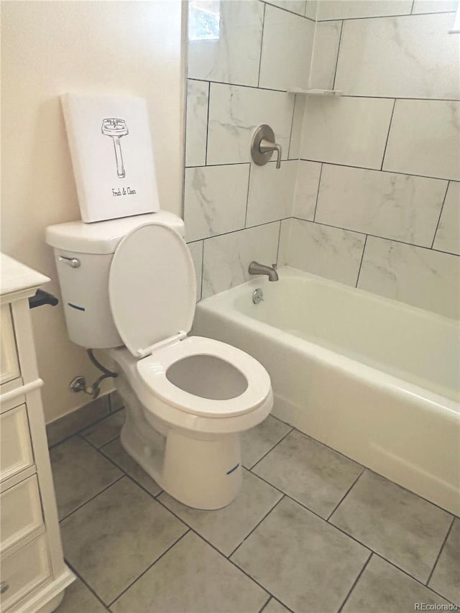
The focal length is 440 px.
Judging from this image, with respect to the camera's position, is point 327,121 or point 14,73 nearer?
point 14,73

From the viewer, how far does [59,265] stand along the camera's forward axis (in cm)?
137

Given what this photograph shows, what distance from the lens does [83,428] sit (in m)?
1.78

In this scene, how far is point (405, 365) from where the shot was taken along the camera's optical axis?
213cm

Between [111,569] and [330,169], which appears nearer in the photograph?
[111,569]

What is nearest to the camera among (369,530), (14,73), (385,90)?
(14,73)

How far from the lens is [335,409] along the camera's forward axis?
1.71 m

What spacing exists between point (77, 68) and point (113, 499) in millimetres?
1382

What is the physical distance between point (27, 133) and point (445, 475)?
5.65 feet

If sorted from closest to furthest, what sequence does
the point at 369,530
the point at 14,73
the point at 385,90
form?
the point at 14,73
the point at 369,530
the point at 385,90

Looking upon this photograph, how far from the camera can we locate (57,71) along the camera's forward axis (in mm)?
1277

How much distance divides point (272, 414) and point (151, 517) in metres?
0.71

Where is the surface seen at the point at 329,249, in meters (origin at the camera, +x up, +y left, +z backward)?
(0.30, -0.52, -2.30)

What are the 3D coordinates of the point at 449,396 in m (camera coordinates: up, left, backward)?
(-0.41, -1.01, -2.02)

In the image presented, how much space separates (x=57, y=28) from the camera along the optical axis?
1.23 metres

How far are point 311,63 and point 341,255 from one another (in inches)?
36.7

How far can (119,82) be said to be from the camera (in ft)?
4.71

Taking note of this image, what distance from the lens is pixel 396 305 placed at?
6.97ft

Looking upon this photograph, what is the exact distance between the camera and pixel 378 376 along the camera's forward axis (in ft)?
5.24

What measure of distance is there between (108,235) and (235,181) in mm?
812

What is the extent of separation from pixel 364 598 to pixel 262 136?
1770 millimetres

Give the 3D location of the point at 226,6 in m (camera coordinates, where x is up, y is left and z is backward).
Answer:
(1.10, 0.01, -1.61)
